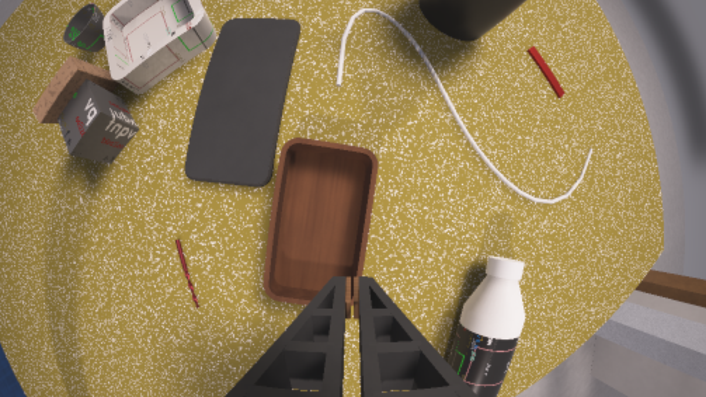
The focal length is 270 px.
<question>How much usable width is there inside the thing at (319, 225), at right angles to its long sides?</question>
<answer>0.055 m.</answer>
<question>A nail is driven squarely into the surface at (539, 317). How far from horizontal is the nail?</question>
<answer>90°.</answer>
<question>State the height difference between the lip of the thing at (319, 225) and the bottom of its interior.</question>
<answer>0.024 m.</answer>
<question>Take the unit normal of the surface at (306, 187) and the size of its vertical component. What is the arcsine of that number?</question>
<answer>90°.</answer>
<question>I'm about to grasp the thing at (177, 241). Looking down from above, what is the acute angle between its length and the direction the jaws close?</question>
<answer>76°.</answer>
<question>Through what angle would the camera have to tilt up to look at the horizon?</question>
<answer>82°.</answer>
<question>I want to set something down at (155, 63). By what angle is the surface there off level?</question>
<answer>89°.</answer>
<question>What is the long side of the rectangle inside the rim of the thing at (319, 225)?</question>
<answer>0.098 m.</answer>
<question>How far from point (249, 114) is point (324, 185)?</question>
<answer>0.077 m.</answer>
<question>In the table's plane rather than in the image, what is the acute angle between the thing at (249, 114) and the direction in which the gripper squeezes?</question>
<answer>83°.</answer>
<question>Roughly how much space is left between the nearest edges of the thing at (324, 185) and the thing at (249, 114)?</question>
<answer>0.007 m.</answer>
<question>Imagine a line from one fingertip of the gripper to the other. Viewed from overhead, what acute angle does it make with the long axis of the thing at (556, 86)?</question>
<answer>51°.</answer>
